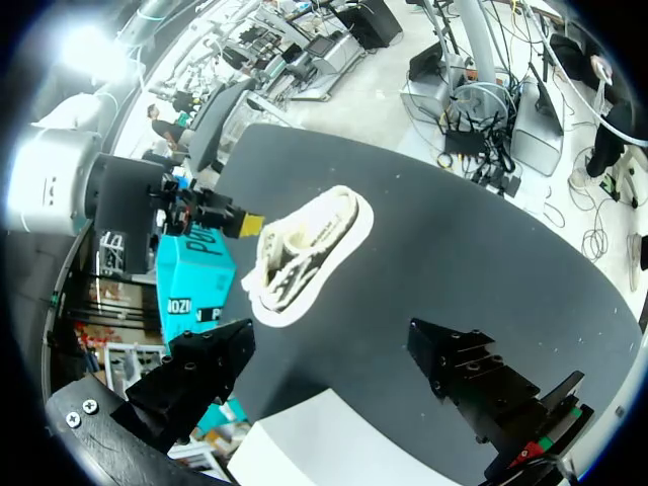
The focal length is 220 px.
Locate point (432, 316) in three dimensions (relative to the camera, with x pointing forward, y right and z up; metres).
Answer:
(0.225, 0.121, -0.079)

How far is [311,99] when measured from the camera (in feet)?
5.334

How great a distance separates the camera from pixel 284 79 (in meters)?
2.166

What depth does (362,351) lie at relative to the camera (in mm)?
270

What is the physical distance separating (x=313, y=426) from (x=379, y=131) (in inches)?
55.24

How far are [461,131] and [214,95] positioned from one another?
8.484ft

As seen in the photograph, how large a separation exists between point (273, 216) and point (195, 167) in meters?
1.111

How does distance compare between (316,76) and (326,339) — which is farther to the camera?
(316,76)

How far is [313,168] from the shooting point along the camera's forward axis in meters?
0.389

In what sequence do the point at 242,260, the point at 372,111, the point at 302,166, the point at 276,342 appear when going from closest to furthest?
the point at 276,342 → the point at 302,166 → the point at 242,260 → the point at 372,111

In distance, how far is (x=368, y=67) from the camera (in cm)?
134.4

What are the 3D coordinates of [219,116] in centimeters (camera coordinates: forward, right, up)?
(108.4, -74.5, 88.9)

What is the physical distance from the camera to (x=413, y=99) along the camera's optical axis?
30.42 inches

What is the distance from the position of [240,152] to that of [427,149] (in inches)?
33.46

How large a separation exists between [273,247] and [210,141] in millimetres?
1199

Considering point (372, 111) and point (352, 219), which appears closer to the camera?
point (352, 219)

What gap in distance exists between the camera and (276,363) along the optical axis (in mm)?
366

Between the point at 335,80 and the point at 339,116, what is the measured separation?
47.5cm

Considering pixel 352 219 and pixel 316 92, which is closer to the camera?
pixel 352 219

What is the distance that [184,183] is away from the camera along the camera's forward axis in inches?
48.08

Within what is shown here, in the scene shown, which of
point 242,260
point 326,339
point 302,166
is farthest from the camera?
point 242,260

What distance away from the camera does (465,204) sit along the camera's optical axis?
222 millimetres

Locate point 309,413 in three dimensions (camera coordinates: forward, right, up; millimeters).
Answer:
(220, -28, -215)
